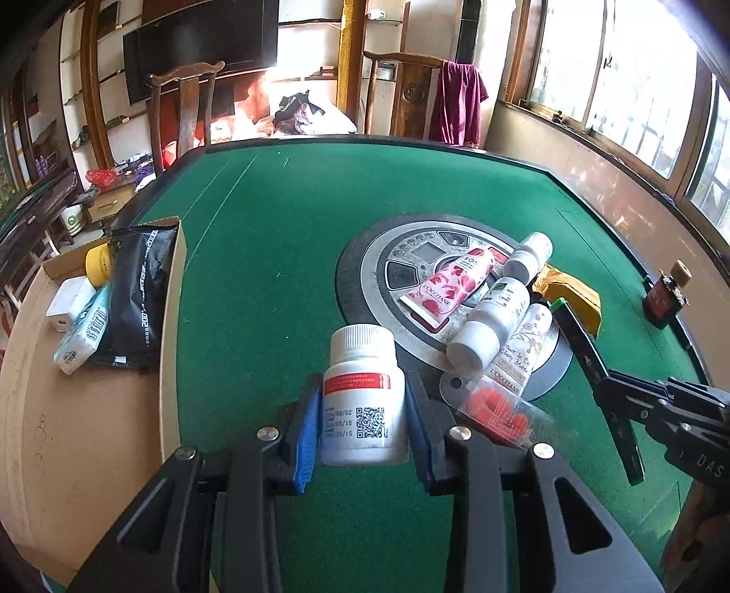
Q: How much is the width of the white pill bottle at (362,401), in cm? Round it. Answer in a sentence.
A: The width across the white pill bottle at (362,401) works out to 3 cm.
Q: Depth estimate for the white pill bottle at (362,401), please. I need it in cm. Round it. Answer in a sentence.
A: Looking through the camera, the white pill bottle at (362,401) is about 9 cm away.
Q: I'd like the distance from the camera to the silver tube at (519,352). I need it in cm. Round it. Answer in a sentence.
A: Along the camera's viewing axis, the silver tube at (519,352) is 17 cm out.
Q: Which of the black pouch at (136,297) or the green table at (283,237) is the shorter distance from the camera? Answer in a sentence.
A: In the comparison between the black pouch at (136,297) and the green table at (283,237), the closer to the camera is the black pouch.
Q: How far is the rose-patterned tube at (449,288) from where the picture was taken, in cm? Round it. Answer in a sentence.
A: Relative to the camera, the rose-patterned tube at (449,288) sits at a depth of 21 cm.
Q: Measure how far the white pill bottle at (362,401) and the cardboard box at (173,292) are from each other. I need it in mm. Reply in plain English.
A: Straight-line distance, the white pill bottle at (362,401) to the cardboard box at (173,292): 164 mm.
